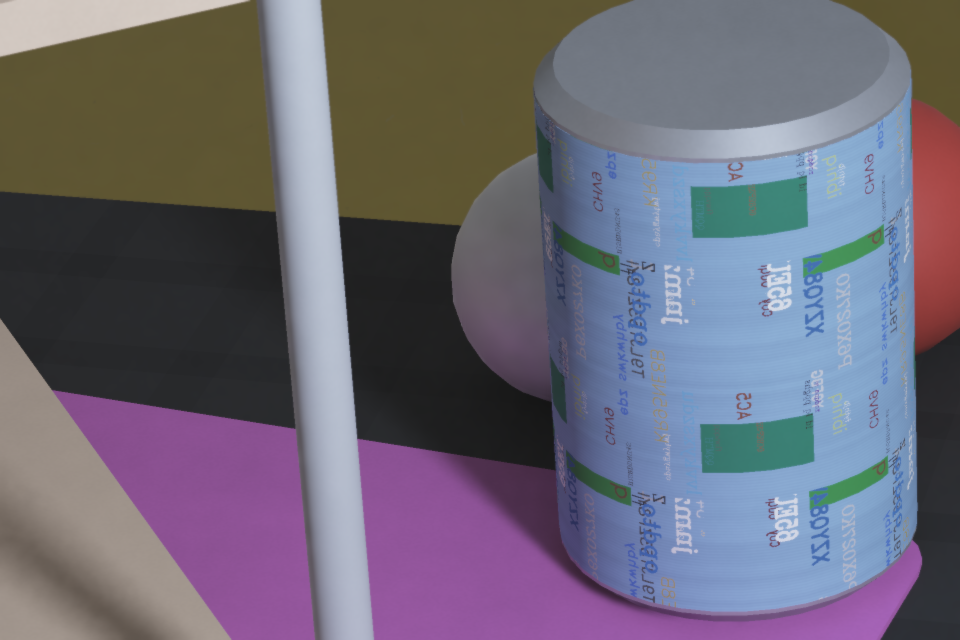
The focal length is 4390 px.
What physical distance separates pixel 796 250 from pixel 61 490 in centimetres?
17.9

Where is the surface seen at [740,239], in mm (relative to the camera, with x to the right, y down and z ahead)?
(50, -15, 838)

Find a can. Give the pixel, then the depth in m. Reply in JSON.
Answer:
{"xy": [730, 302], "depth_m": 0.845}

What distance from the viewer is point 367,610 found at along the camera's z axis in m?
0.791

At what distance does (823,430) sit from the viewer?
86.2 centimetres

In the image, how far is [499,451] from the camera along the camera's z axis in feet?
3.125

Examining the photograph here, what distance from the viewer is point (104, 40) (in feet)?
8.888

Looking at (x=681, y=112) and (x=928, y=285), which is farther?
(x=928, y=285)

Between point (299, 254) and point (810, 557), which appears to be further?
point (810, 557)

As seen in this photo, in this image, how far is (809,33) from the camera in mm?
867

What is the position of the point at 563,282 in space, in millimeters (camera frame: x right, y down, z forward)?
(16, -7, 866)

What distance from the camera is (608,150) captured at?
0.838 meters

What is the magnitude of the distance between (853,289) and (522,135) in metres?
1.708

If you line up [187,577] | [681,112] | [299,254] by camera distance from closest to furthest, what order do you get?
[299,254]
[681,112]
[187,577]

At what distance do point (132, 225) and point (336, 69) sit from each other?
1598mm

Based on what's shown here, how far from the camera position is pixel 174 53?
2686 millimetres

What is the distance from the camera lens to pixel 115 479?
931 mm

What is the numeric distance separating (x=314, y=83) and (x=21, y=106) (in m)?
1.911
